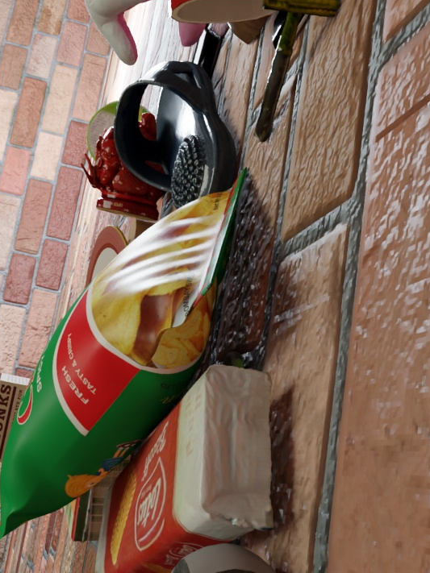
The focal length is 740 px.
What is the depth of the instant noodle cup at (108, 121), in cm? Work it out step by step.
Endpoints: (88, 154), (143, 106)
True size ≈ 10.1 cm
Apparent size = sqrt((143 - 88)^2 + (154 - 106)^2) = 73 px
Depth = focal length * true size / apparent size = 740 * 10.1 / 73 = 102.4 cm
